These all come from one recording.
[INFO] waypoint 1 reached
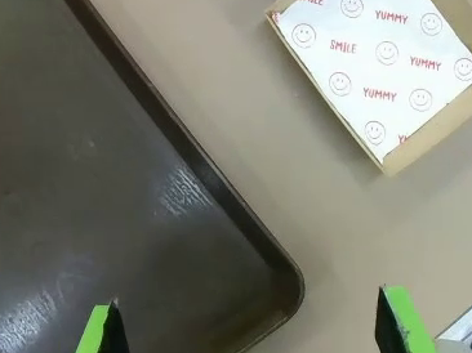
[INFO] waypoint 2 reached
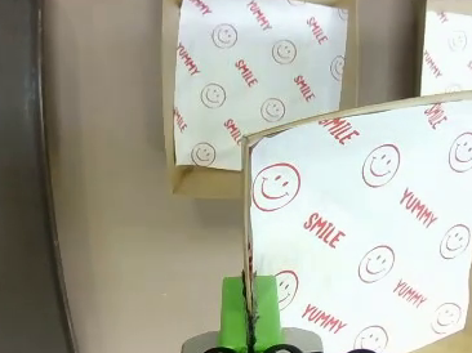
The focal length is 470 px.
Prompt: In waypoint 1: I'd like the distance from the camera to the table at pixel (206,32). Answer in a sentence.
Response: That's 334 mm.

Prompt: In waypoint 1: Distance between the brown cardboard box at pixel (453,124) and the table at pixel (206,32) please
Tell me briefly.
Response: Around 194 mm, point to point.

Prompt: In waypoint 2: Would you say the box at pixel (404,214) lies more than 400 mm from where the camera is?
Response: no

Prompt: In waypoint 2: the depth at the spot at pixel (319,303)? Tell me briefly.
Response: Looks like 168 mm.

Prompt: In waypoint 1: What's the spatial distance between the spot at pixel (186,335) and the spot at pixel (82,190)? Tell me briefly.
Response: Around 136 mm, point to point.

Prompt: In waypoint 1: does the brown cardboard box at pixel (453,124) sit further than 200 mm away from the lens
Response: yes

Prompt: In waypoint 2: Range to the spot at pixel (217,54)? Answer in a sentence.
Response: I'd estimate 327 mm.

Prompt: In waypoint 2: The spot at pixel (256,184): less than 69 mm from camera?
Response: no

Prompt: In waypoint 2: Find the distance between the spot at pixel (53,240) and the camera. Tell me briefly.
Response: 348 mm, roughly.

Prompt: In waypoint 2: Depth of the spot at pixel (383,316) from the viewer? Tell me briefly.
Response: Roughly 181 mm.

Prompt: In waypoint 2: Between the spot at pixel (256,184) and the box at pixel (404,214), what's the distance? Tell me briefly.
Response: Best guess: 64 mm.

